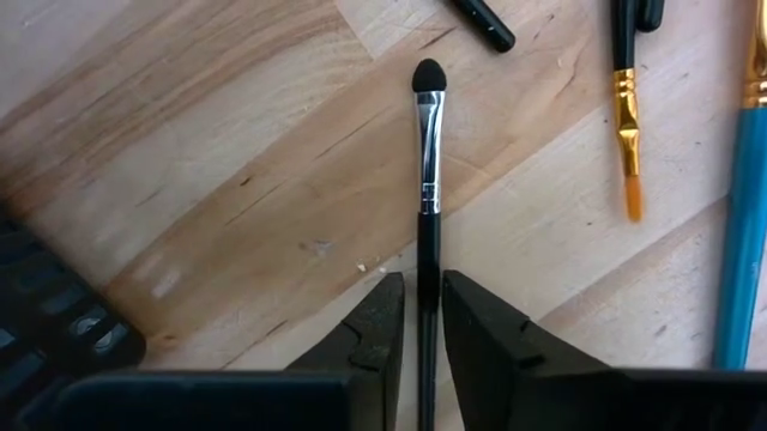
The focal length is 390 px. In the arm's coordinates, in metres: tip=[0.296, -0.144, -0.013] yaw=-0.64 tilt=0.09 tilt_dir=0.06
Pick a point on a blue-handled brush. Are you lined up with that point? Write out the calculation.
Blue-handled brush: at (743, 228)
Spot straight below the gripper: (422, 286)
Gap right in the image ~ 0.088 m
Gap up in the image ~ 0.016 m
Image right, in the arm's axes = (cos(yaw), sin(yaw)) = (cos(-0.64), sin(-0.64)) = (0.802, -0.597)
Image up, in the arm's axes = (-sin(yaw), cos(yaw)) = (0.597, 0.802)
Move = gap right * image right + gap up * image up = 0.088 * (0.802, -0.597) + 0.016 * (0.597, 0.802) = (0.080, -0.040) m
New position = tip + move = (0.296, -0.144) + (0.080, -0.040) = (0.376, -0.184) m
Distance to move = sqrt(0.080**2 + (-0.040)**2) = 0.089 m
Lined up (within 0.02 m)? 0.089 >= 0.02, so no
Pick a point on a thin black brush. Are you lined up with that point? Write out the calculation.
Thin black brush: at (426, 216)
Spot straight below the gripper: (422, 286)
Gap right in the image ~ 0.001 m
Gap up in the image ~ 0.021 m
Image right, in the arm's axes = (cos(yaw), sin(yaw)) = (cos(-0.64), sin(-0.64)) = (0.802, -0.597)
Image up, in the arm's axes = (-sin(yaw), cos(yaw)) = (0.597, 0.802)
Move = gap right * image right + gap up * image up = 0.001 * (0.802, -0.597) + 0.021 * (0.597, 0.802) = (0.013, 0.016) m
New position = tip + move = (0.296, -0.144) + (0.013, 0.016) = (0.309, -0.128) m
Distance to move = sqrt(0.013**2 + 0.016**2) = 0.021 m
Lined up (within 0.02 m)? 0.021 >= 0.02, so no
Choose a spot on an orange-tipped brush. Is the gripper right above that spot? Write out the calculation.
Orange-tipped brush: at (626, 108)
Spot straight below the gripper: (422, 286)
Gap right in the image ~ 0.051 m
Gap up in the image ~ 0.048 m
Image right, in the arm's axes = (cos(yaw), sin(yaw)) = (cos(-0.64), sin(-0.64)) = (0.802, -0.597)
Image up, in the arm's axes = (-sin(yaw), cos(yaw)) = (0.597, 0.802)
Move = gap right * image right + gap up * image up = 0.051 * (0.802, -0.597) + 0.048 * (0.597, 0.802) = (0.070, 0.008) m
New position = tip + move = (0.296, -0.144) + (0.070, 0.008) = (0.366, -0.136) m
Distance to move = sqrt(0.070**2 + 0.008**2) = 0.070 m
Lined up (within 0.02 m)? 0.070 >= 0.02, so no
